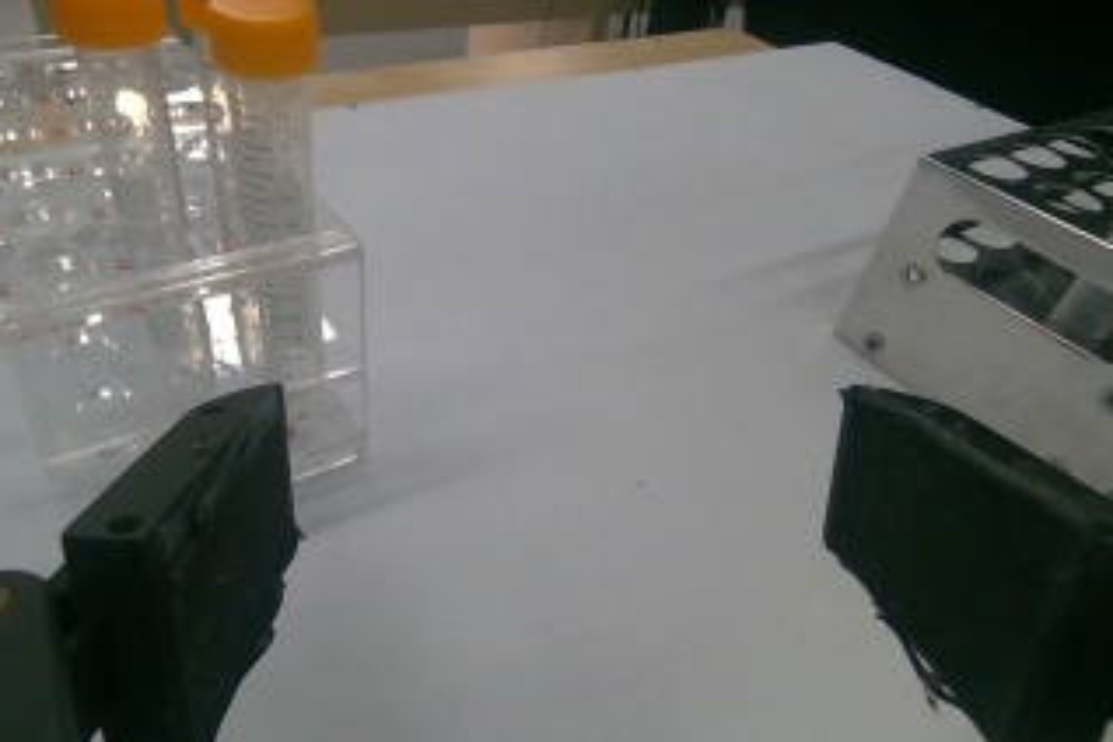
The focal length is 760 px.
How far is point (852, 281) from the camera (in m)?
0.326
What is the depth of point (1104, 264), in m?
0.212
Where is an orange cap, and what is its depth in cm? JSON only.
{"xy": [253, 47], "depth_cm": 14.3}
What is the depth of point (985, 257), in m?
0.259
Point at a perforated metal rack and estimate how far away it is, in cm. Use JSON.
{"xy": [1097, 393], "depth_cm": 22.4}
